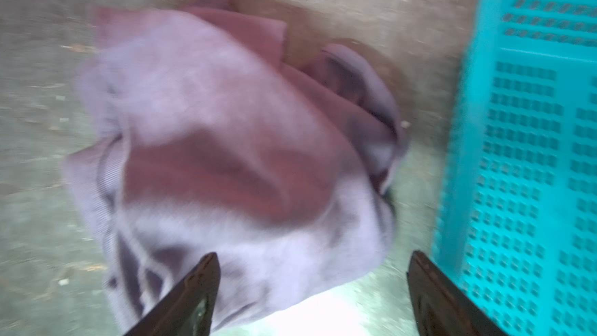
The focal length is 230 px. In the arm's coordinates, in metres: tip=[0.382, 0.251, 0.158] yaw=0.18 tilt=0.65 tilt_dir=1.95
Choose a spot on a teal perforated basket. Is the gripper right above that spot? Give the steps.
Teal perforated basket: pixel (537, 238)
Spot straight below the gripper: (332, 218)
Gap right in the picture ≈ 0.183 m
Gap up in the picture ≈ -0.011 m
Picture right, in the arm's axes = (cos(yaw), sin(yaw)) = (cos(0.18), sin(0.18)) = (0.984, 0.179)
Picture up, in the arm's axes = (-sin(yaw), cos(yaw)) = (-0.179, 0.984)
Move = gap right * picture right + gap up * picture up = 0.183 * (0.984, 0.179) + (-0.011) * (-0.179, 0.984) = (0.182, 0.022) m
Target = tip + move = (0.382, 0.251) + (0.182, 0.022) = (0.564, 0.273) m
Length of the move = sqrt(0.182^2 + 0.022^2) = 0.183 m
Lined up (within 0.02 m)? 0.183 >= 0.02, so no
